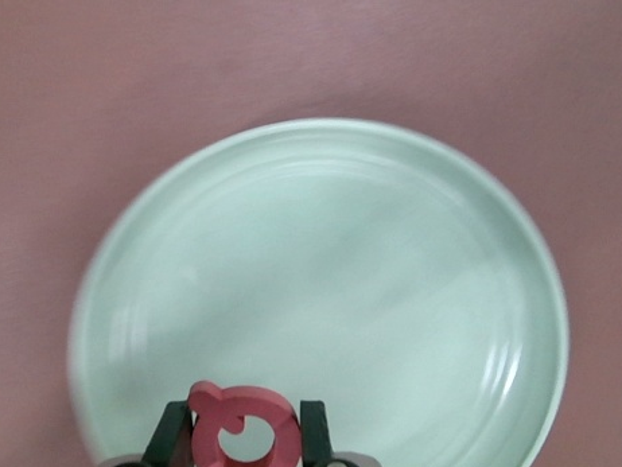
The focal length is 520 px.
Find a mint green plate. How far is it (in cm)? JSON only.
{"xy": [339, 263], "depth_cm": 22.2}
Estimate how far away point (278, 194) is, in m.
0.213
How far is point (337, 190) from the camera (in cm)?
21.3
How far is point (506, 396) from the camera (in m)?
0.226
